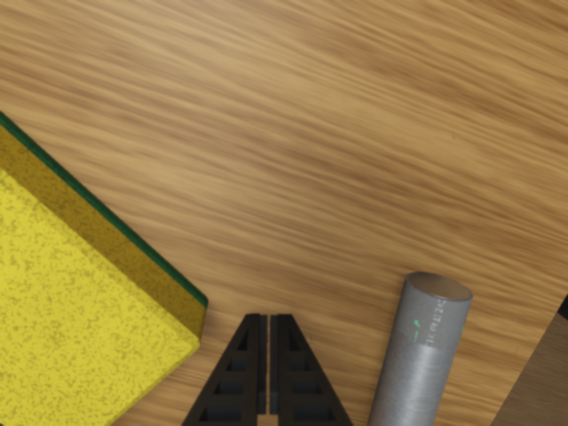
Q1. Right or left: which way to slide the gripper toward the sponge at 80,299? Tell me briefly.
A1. Left, judging by the image.

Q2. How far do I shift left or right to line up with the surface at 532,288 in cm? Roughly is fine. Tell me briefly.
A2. 9 cm right to line up with the surface at 532,288.

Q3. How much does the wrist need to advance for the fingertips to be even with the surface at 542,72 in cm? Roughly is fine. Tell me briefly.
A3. Something like 3 cm.

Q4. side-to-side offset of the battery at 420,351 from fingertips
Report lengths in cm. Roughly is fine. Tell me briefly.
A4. 5 cm right or so.

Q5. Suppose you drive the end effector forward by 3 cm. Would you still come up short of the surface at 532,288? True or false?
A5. False

